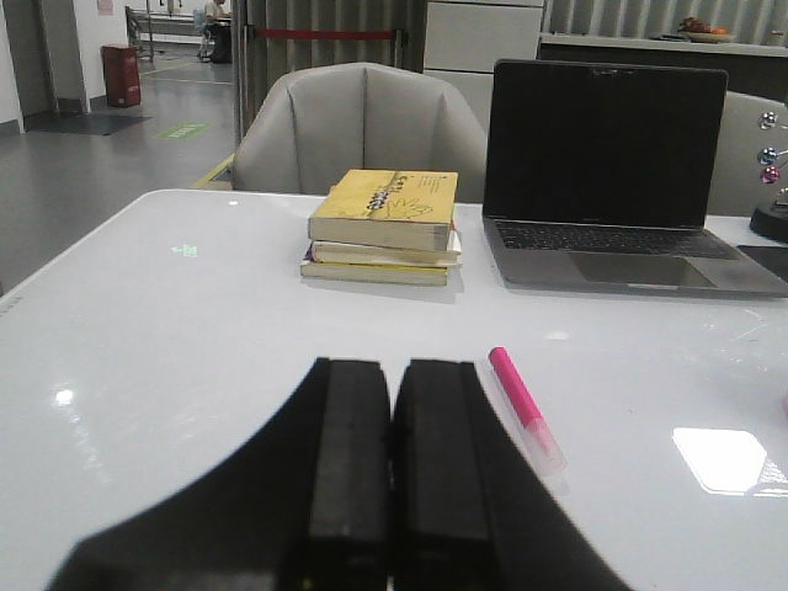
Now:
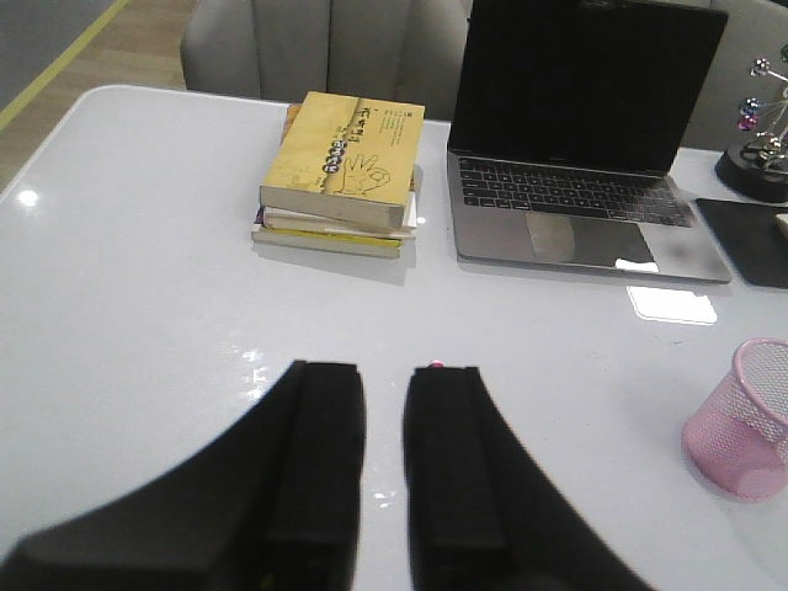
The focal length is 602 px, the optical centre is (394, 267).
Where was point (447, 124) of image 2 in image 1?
[479, 205]
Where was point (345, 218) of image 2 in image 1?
[391, 245]
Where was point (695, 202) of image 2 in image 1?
[737, 247]
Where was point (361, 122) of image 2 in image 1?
[400, 183]
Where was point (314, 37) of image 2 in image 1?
[349, 163]
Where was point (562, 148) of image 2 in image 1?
[593, 207]
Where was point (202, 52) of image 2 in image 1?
[249, 171]
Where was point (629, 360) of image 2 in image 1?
[706, 354]
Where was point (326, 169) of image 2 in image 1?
[371, 207]
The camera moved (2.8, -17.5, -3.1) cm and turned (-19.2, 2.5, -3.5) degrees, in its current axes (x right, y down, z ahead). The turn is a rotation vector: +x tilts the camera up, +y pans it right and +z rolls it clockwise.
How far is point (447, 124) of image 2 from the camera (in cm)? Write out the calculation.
In image 1: (479, 205)
Lens distortion: small
Without the rotation = (479, 205) rotated by (19.2, -2.5, 3.5) degrees = (470, -8)
Shift in y = -8 - 124 = -132 px
Pixels from centre = -8 - 267 = -275 px
Depth = (focal length × move down - pixels from centre × move ahead) / shift = (602 × (-17.5) - (-275) × (-3.1)) / (-132) = (-10535 - 852.5) / (-132) = -11387.5 / (-132) = 86.3 cm
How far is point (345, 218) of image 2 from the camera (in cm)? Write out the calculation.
In image 1: (391, 245)
Lens distortion: small
Without the rotation = (391, 245) rotated by (19.2, -2.5, 3.5) degrees = (371, 31)
Shift in y = 31 - 218 = -187 px
Pixels from centre = 31 - 267 = -236 px
Depth = (focal length × move down - pixels from centre × move ahead) / shift = (602 × (-17.5) - (-236) × (-3.1)) / (-187) = (-10535 - 731.6) / (-187) = -11266.6 / (-187) = 60.2 cm
